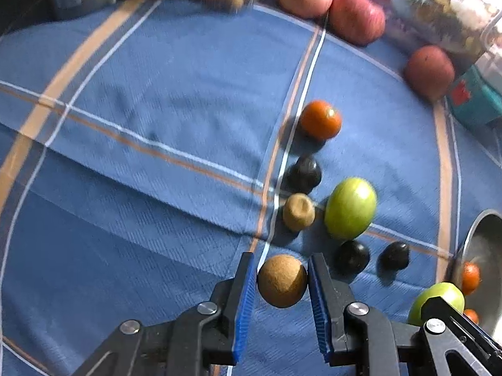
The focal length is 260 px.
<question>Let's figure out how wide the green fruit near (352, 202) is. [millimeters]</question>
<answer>~38 mm</answer>
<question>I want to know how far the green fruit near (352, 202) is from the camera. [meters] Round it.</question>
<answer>~0.18 m</answer>
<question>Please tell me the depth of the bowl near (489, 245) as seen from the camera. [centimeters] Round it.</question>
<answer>~29 cm</answer>
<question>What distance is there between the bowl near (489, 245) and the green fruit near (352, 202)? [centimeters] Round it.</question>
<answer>~29 cm</answer>
